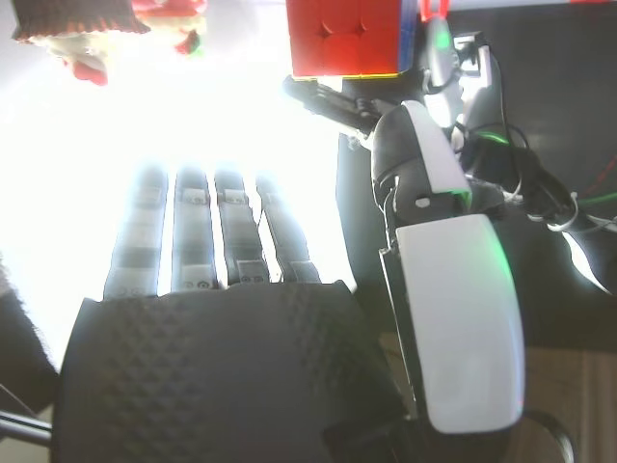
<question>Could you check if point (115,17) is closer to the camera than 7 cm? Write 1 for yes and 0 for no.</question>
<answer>0</answer>
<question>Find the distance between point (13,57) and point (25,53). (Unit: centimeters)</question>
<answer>approximately 1.1 cm</answer>
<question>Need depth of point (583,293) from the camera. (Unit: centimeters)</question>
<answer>approximately 88.1 cm</answer>
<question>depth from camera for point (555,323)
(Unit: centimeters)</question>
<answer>approximately 96.0 cm</answer>
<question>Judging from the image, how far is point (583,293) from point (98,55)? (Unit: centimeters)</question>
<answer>approximately 120.5 cm</answer>
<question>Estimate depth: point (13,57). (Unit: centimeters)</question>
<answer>approximately 26.1 cm</answer>
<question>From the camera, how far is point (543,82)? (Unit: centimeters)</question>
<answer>approximately 65.3 cm</answer>
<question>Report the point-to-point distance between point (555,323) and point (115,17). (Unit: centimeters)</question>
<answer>approximately 125.9 cm</answer>
